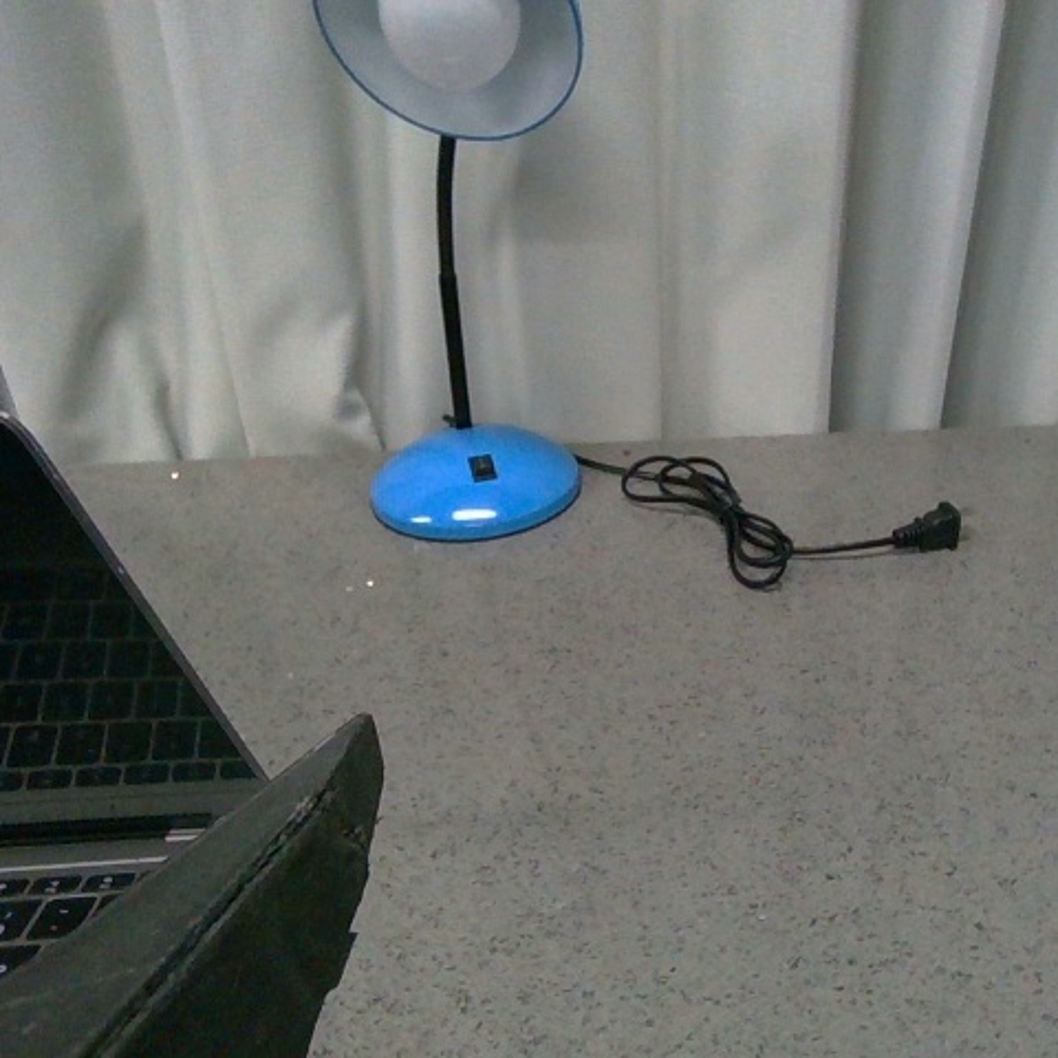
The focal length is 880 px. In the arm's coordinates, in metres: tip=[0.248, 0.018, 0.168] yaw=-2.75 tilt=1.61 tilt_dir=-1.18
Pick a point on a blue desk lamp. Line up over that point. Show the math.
Blue desk lamp: pixel (463, 67)
Going straight down, the gripper lands: below the image
Error right in the image ≈ -0.088 m
Error up in the image ≈ 0.346 m
Image right, in the arm's axes = (cos(yaw), sin(yaw)) = (cos(-2.75), sin(-2.75)) = (-0.924, -0.382)
Image up, in the arm's axes = (-sin(yaw), cos(yaw)) = (0.382, -0.924)
Move = error right × image right + error up × image up = -0.088 × (-0.924, -0.382) + 0.346 × (0.382, -0.924) = (0.213, -0.286) m
Target = tip + move = (0.248, 0.018) + (0.213, -0.286) = (0.461, -0.268) m
Distance to move = √(0.213² + (-0.286)²) = 0.357 m
Lined up already (within 0.02 m)? 0.357 ≥ 0.02, so no
